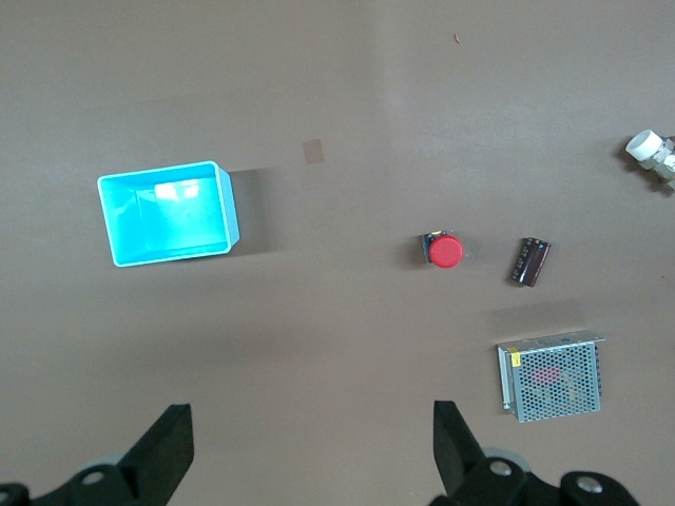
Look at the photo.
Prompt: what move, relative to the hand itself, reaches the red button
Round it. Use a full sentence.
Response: In the end effector's own frame, reaching the red button takes a move of 0.13 m to the right, 0.04 m up and 0.31 m forward.

